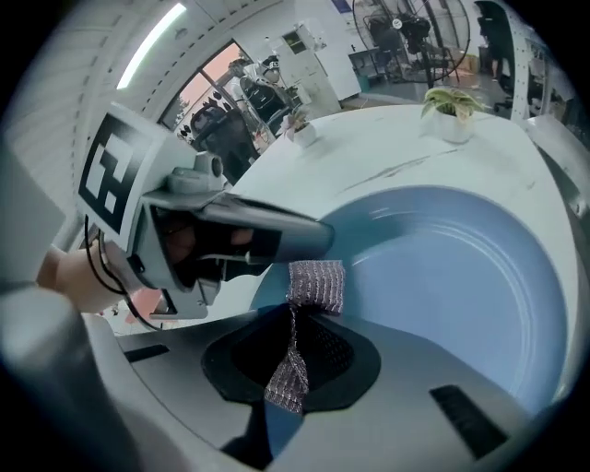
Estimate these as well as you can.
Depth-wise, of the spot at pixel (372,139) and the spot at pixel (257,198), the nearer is the spot at pixel (372,139).
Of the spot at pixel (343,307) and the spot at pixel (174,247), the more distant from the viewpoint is the spot at pixel (343,307).
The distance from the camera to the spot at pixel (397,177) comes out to 0.14 m.
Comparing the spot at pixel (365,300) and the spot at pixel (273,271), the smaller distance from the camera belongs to the spot at pixel (365,300).
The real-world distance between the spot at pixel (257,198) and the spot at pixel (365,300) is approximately 0.26 m.
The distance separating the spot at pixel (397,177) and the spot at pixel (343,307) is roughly 0.16 m.
